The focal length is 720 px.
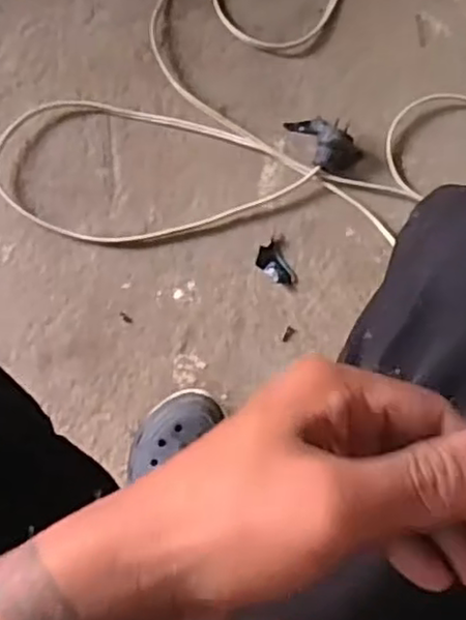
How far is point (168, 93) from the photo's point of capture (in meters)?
0.766

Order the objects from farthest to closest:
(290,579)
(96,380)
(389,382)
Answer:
1. (96,380)
2. (389,382)
3. (290,579)

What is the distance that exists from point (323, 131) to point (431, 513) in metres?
0.573

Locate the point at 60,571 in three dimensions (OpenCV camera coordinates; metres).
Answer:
(-0.048, 0.073, 0.210)

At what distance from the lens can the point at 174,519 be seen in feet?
0.701

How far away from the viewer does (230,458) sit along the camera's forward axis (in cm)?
22.3

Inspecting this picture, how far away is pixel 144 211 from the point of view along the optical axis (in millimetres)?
744

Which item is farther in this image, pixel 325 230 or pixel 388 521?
pixel 325 230

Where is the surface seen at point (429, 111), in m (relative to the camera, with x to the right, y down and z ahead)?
(0.207, -0.209, 0.731)

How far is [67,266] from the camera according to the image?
74.3cm

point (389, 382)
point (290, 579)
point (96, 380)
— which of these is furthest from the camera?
point (96, 380)

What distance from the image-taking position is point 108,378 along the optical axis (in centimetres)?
71.6

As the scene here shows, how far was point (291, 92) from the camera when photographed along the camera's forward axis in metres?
0.752

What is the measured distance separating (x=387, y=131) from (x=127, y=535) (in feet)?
2.003

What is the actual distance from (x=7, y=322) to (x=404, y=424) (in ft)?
1.883

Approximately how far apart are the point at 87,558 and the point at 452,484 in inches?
4.19

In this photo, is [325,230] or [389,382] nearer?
[389,382]

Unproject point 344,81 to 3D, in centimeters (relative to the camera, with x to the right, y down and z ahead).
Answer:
(12.0, -24.7, 75.3)

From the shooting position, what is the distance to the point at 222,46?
763 mm

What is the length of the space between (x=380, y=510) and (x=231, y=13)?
26.87 inches

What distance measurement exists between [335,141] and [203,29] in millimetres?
197

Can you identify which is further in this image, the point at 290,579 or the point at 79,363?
the point at 79,363

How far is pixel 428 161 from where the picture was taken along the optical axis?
2.365 ft
